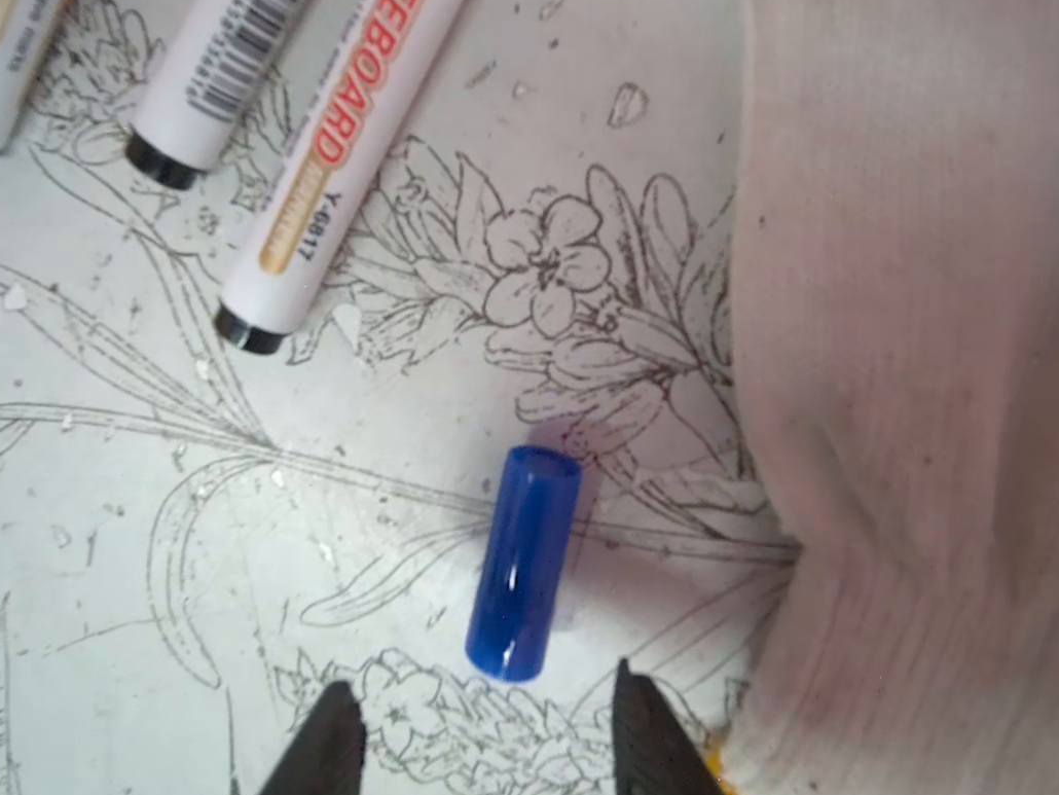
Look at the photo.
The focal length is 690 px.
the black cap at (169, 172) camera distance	4 inches
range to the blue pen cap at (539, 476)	4 inches
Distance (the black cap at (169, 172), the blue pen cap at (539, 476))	3 inches
